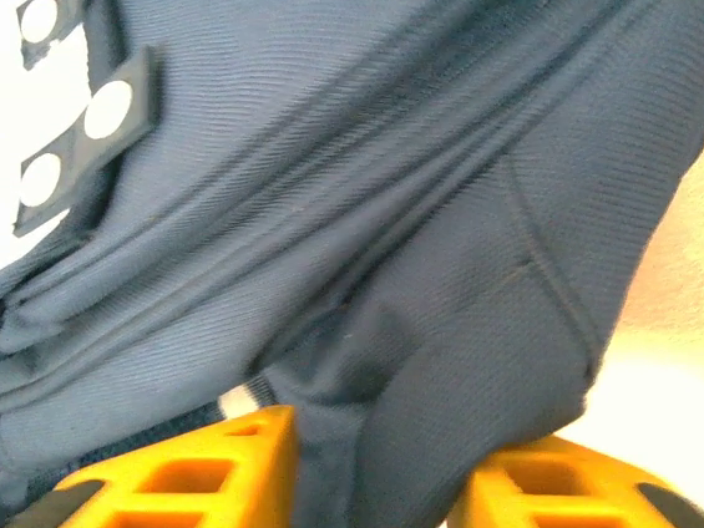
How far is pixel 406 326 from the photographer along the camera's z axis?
0.086 meters

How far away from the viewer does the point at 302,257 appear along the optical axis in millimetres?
94

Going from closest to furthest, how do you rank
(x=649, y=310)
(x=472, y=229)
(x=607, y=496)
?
(x=607, y=496) → (x=472, y=229) → (x=649, y=310)

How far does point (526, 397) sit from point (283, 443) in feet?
0.131

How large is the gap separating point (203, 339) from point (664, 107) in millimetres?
91

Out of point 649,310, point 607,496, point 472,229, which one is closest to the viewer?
point 607,496

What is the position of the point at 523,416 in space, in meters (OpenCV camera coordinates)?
(0.026, 0.023, 0.073)

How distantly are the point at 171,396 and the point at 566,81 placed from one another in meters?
0.098

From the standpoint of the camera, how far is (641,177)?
73 mm

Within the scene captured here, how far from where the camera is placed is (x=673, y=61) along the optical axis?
0.071m

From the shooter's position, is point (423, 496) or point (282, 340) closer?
point (423, 496)

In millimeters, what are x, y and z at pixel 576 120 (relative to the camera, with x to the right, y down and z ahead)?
(36, -23, 76)

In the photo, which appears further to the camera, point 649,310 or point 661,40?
point 649,310

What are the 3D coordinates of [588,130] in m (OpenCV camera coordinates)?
(0.037, -0.021, 0.075)

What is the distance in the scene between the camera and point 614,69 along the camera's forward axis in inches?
2.92

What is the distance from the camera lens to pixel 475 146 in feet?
0.272

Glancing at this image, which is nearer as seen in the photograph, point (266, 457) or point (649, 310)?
point (266, 457)

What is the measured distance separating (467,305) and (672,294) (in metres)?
0.081

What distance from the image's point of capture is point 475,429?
0.073 metres

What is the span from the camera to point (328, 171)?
0.091 meters

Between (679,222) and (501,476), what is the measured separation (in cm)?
10.0

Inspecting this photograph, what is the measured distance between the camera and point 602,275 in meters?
0.074

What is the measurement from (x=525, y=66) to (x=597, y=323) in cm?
4.3
